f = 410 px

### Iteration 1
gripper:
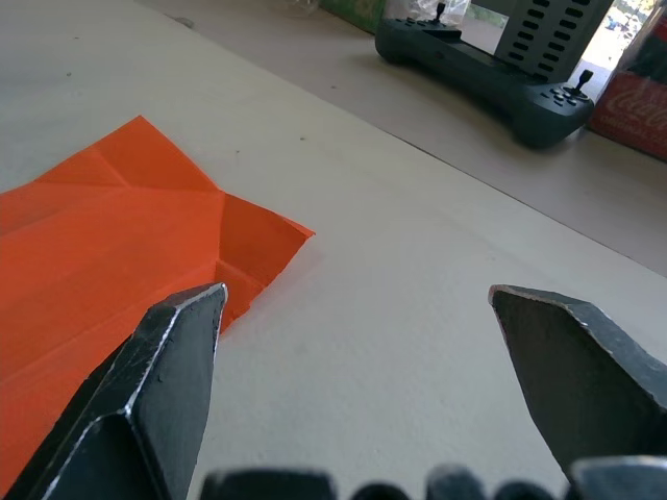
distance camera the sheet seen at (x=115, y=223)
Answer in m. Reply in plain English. The depth of the sheet seen at (x=115, y=223) is 0.194 meters.
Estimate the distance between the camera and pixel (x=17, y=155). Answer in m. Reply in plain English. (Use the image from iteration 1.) Judging by eye, pixel (x=17, y=155) is 0.217 meters from the camera.
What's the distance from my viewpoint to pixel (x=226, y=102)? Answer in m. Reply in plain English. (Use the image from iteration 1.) The z-distance from the camera to pixel (x=226, y=102) is 0.295 meters.

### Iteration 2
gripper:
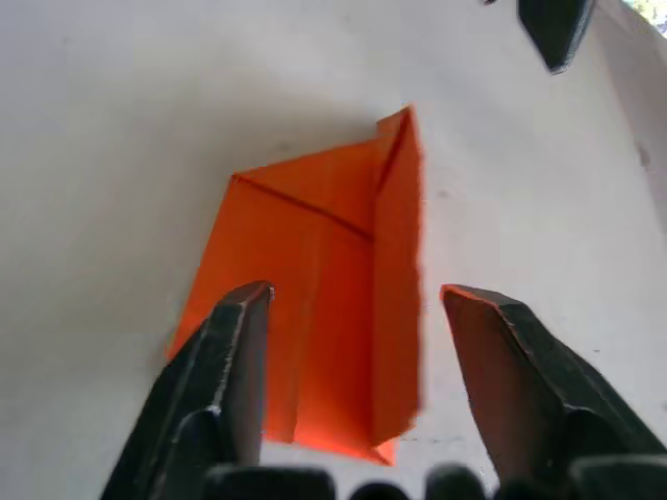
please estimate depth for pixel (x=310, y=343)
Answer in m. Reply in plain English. Along the camera's viewing axis, pixel (x=310, y=343) is 0.117 meters out.
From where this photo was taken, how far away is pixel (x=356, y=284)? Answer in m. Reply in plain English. From the viewpoint of this photo, pixel (x=356, y=284) is 0.133 meters away.
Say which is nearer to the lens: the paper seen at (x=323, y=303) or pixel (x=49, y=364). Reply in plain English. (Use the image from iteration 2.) Of the paper seen at (x=323, y=303) and pixel (x=49, y=364), nearest the camera position is pixel (x=49, y=364).
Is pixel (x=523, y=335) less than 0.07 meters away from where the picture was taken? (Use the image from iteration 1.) No

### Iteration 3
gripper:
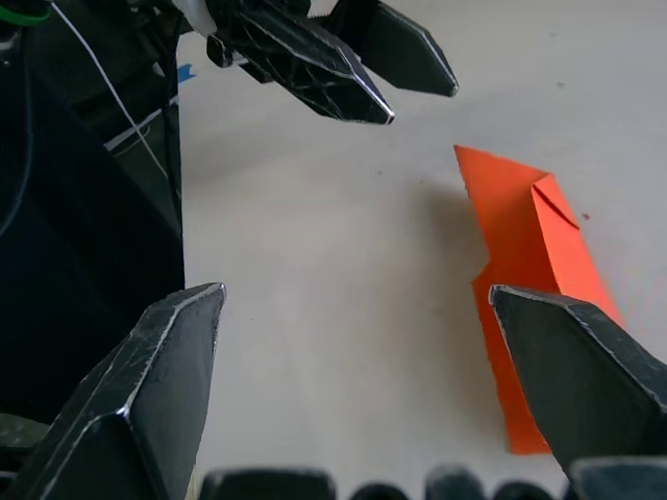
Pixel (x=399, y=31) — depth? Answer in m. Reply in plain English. The range from the camera to pixel (x=399, y=31) is 0.169 meters.
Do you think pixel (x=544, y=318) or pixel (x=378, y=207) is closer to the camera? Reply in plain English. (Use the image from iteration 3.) When pixel (x=544, y=318) and pixel (x=378, y=207) are compared by distance to the camera, the closer is pixel (x=544, y=318).

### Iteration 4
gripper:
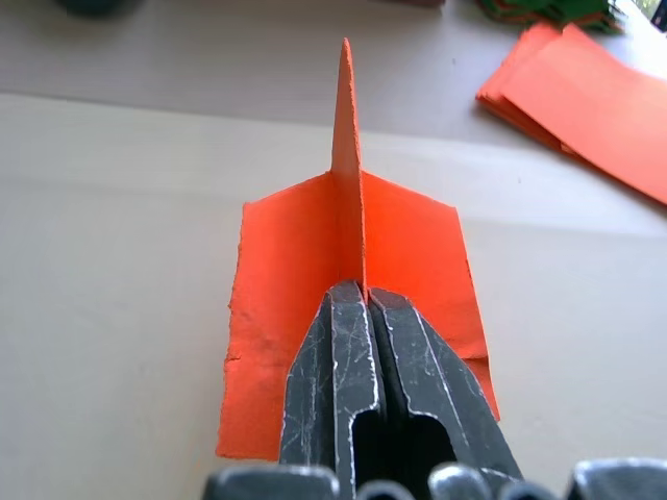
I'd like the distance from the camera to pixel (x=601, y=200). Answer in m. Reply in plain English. The picture puts pixel (x=601, y=200) at a depth of 0.235 meters.
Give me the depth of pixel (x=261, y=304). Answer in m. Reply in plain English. The estimated depth of pixel (x=261, y=304) from the camera is 0.126 meters.
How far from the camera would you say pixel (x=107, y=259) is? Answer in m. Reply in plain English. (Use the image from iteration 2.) The estimated depth of pixel (x=107, y=259) from the camera is 0.112 meters.
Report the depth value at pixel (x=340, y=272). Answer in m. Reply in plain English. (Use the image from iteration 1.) Along the camera's viewing axis, pixel (x=340, y=272) is 0.200 meters out.
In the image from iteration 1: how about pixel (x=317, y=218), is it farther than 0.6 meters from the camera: No
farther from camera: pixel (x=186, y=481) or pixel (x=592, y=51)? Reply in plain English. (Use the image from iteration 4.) Between pixel (x=186, y=481) and pixel (x=592, y=51), the object deeper in the scene is pixel (x=592, y=51).
